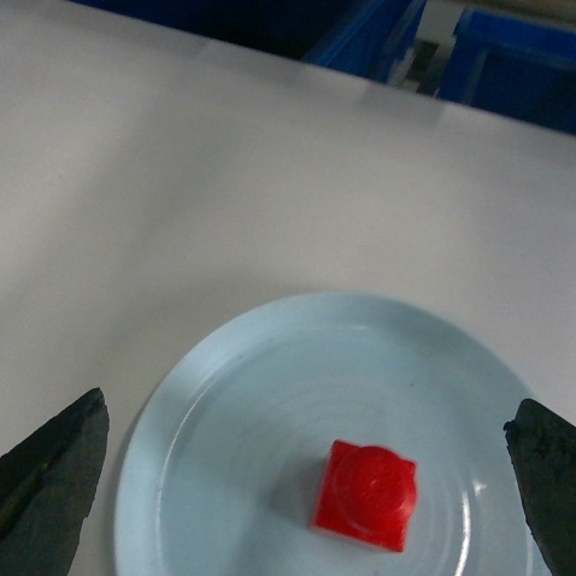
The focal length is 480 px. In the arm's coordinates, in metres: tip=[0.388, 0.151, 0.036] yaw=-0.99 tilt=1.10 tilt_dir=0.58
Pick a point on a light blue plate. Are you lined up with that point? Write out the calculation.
Light blue plate: pixel (270, 411)
Spot straight below the gripper: (289, 504)
Offset right in the picture ~ -0.008 m
Offset up in the picture ~ 0.039 m
Picture right, in the arm's axes = (cos(yaw), sin(yaw)) = (cos(-0.99), sin(-0.99)) = (0.549, -0.836)
Picture up, in the arm's axes = (-sin(yaw), cos(yaw)) = (0.836, 0.549)
Move = offset right * picture right + offset up * picture up = -0.008 * (0.549, -0.836) + 0.039 * (0.836, 0.549) = (0.028, 0.028) m
Goal = tip + move = (0.388, 0.151) + (0.028, 0.028) = (0.416, 0.179) m
Length of the move = sqrt(0.028**2 + 0.028**2) = 0.040 m
Lined up (within 0.02 m)? 0.040 >= 0.02, so no
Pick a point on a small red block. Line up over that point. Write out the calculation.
Small red block: pixel (365, 494)
Spot straight below the gripper: (289, 504)
Offset right in the picture ~ 0.023 m
Offset up in the picture ~ -0.005 m (as if seen from straight overhead; perspective puts the point's pixel above the landing spot)
Picture right, in the arm's axes = (cos(yaw), sin(yaw)) = (cos(-0.99), sin(-0.99)) = (0.549, -0.836)
Picture up, in the arm's axes = (-sin(yaw), cos(yaw)) = (0.836, 0.549)
Move = offset right * picture right + offset up * picture up = 0.023 * (0.549, -0.836) + (-0.005) * (0.836, 0.549) = (0.008, -0.022) m
Goal = tip + move = (0.388, 0.151) + (0.008, -0.022) = (0.396, 0.129) m
Length of the move = sqrt(0.008**2 + (-0.022)**2) = 0.023 m
Lined up already (within 0.02 m)? 0.023 >= 0.02, so no
